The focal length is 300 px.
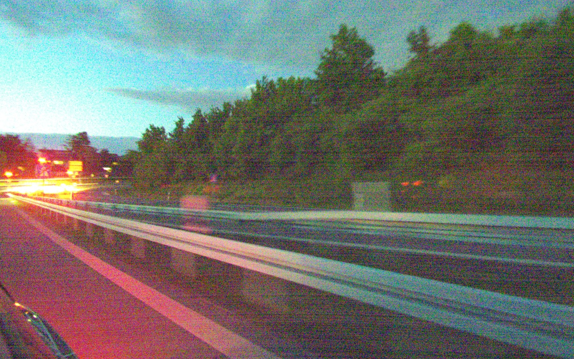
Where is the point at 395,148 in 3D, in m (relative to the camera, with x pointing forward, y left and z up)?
(24.18, -8.70, 2.45)

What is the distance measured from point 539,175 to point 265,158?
23.4 meters

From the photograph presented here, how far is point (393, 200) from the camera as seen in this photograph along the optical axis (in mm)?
20223

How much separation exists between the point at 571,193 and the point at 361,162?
1228cm

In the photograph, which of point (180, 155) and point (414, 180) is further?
point (180, 155)

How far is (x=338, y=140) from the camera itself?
94.8 ft

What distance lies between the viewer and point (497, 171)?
18.6m

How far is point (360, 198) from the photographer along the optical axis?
19240 millimetres

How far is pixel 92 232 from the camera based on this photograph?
32.1 ft

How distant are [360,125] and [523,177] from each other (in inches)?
450

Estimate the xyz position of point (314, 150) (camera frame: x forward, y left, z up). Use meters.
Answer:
(29.67, -2.70, 2.74)

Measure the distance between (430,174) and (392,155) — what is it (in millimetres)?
4094

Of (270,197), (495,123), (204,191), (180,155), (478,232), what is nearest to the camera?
(478,232)

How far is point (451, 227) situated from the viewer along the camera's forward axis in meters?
5.34

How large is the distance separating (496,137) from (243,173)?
908 inches

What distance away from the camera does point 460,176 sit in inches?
767

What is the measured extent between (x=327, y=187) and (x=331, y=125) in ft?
27.0

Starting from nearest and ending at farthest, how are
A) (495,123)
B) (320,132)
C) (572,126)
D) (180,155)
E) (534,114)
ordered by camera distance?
(572,126) → (534,114) → (495,123) → (320,132) → (180,155)

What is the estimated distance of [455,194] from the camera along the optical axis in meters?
18.3

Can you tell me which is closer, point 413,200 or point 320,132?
point 413,200

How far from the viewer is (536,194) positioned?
1611cm

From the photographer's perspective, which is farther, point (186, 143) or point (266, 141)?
point (186, 143)

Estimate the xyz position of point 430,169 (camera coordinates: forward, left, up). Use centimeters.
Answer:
(2086, -987, 65)
